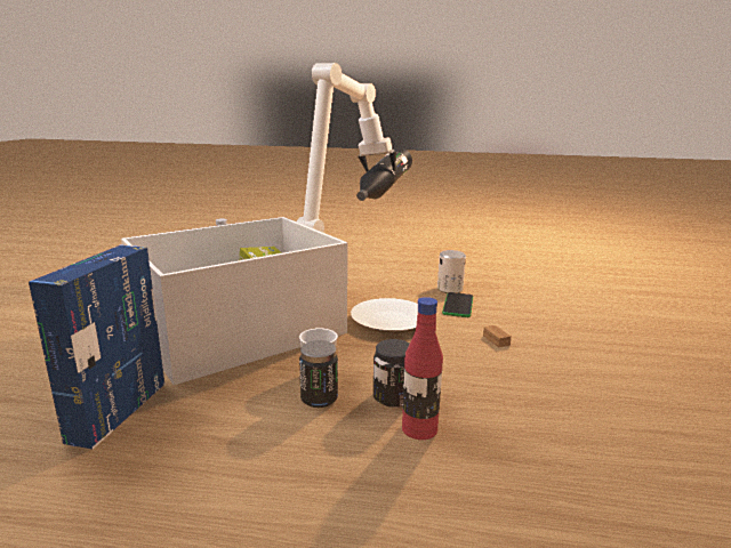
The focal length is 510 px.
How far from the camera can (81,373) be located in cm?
75.0

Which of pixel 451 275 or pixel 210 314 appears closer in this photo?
pixel 210 314

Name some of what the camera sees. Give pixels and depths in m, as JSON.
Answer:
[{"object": "can", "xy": [451, 271], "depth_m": 1.419}, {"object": "plate", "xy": [386, 314], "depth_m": 1.289}, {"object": "box", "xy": [98, 341], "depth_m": 0.780}, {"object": "block", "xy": [497, 336], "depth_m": 1.138}]

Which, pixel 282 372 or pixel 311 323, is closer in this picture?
pixel 282 372

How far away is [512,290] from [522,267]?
0.768 ft

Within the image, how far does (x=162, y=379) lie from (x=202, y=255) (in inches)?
14.57

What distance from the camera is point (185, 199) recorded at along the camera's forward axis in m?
2.686

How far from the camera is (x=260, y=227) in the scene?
1.309m

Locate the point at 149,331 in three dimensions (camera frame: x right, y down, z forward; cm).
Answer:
(-38.5, 10.3, 90.4)

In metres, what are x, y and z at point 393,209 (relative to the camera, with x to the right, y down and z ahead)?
(0.139, -0.321, 2.527)

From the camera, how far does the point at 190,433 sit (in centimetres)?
83.0

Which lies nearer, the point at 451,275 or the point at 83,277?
the point at 83,277

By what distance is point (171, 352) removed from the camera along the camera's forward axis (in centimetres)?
94.6

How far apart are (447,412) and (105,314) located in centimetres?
58.7

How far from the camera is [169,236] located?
1176 millimetres

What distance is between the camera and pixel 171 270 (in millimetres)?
1200

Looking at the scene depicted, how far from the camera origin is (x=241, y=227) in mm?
1277

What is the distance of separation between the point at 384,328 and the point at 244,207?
1.527m
